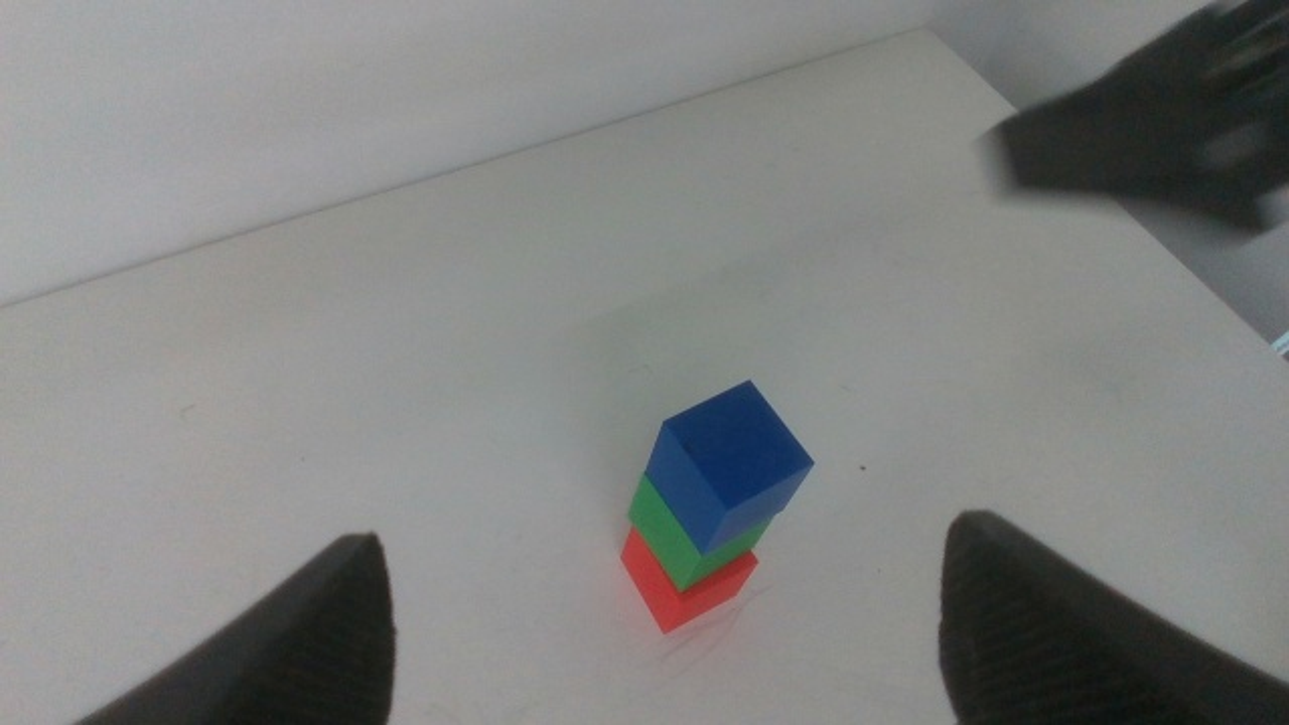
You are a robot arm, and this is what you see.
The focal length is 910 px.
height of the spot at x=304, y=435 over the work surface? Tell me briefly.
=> Its height is 0.0 inches.
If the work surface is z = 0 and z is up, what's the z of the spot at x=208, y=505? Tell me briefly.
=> Its height is 0.0 inches.
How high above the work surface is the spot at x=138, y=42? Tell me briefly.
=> It's 7.2 inches up.
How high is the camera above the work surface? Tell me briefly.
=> It's 19.6 inches up.
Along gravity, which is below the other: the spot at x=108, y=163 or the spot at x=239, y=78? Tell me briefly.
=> It's the spot at x=108, y=163.
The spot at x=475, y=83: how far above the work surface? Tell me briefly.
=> It's 4.2 inches up.
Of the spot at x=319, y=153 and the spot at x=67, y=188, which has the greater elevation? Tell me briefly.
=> It's the spot at x=67, y=188.
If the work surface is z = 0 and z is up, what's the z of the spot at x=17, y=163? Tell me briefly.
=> Its height is 5.1 inches.
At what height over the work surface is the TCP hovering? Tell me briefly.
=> The tips are 15.2 inches up.
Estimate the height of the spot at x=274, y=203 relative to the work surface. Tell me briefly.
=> It's 2.0 inches up.
